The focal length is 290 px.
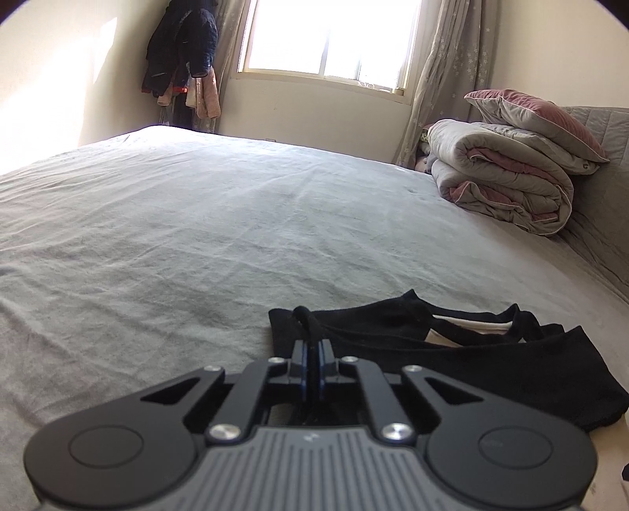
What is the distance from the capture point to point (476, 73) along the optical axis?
164.0cm

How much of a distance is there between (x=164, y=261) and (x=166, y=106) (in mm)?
2411

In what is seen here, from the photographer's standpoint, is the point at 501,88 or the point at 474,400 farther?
the point at 501,88

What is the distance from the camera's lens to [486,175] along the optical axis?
29.46 inches

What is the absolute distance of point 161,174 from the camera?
23.05 inches

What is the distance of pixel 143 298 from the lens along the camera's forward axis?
0.768ft

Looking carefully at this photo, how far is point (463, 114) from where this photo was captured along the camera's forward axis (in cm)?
185.8

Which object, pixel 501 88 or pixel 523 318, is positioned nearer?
pixel 523 318

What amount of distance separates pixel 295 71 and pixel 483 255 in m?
2.30

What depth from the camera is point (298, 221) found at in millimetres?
448

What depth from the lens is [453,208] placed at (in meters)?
0.74

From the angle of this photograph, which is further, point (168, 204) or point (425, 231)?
point (425, 231)

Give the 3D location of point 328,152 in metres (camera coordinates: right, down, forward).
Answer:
(0.080, -0.552, 1.224)

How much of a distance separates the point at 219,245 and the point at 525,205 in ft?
3.08

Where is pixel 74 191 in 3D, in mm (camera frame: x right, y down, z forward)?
(-481, -174, 438)

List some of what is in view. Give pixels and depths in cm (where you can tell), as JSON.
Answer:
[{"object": "bright window", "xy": [334, 35]}, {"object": "pillow", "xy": [542, 117]}, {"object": "black garment", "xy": [451, 353], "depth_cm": 21.6}]

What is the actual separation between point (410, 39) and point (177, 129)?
194.4 centimetres

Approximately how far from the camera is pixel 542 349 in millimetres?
237
